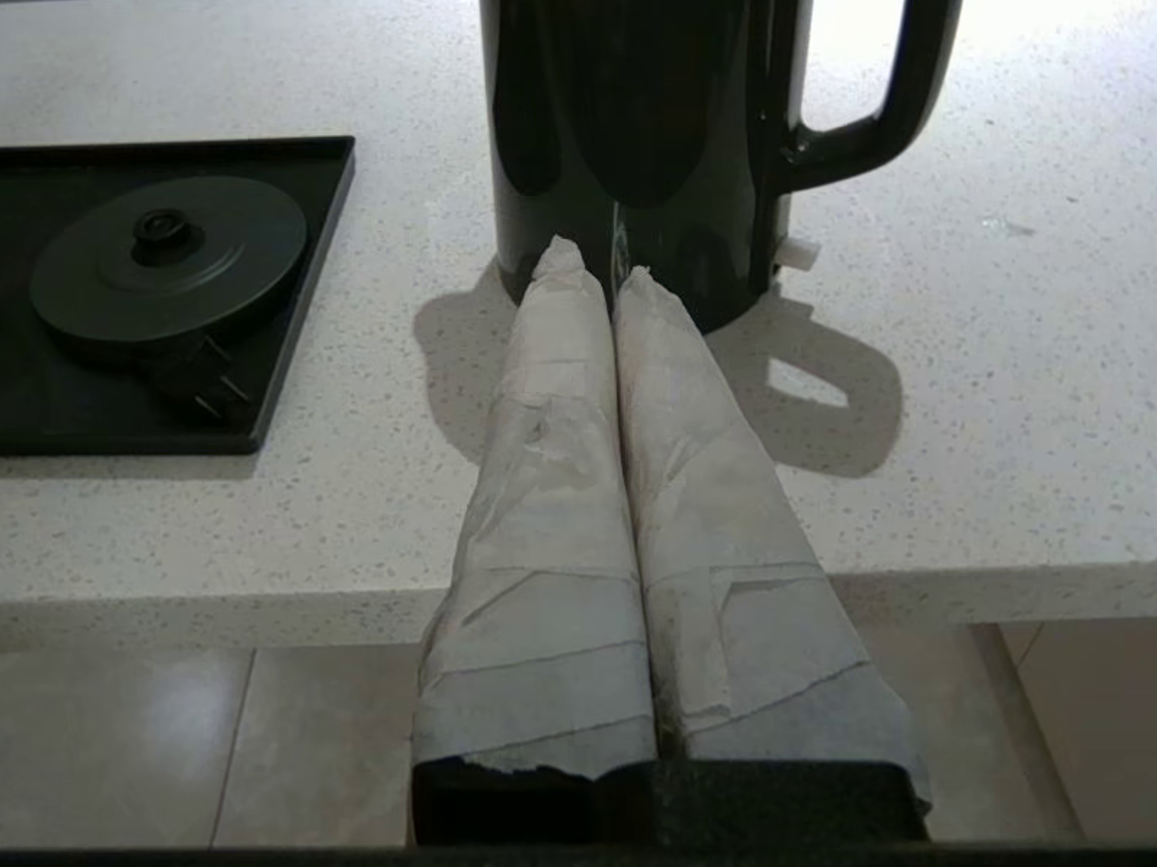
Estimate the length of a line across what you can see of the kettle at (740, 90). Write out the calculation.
True span: about 17.4 cm
Edges: (484, 90), (941, 90)
Span in the image = 941 - 484 = 457 px
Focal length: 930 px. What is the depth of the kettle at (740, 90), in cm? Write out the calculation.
Distance from the camera = focal length * true span / span in the image = 930 * 17.4 / 457 = 35.4 cm
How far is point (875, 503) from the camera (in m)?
0.355
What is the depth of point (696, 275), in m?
0.401
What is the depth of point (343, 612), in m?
0.349
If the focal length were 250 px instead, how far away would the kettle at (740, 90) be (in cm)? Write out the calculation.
Distance from the camera = focal length * true span / span in the image = 250 * 17.4 / 457 = 9.5 cm
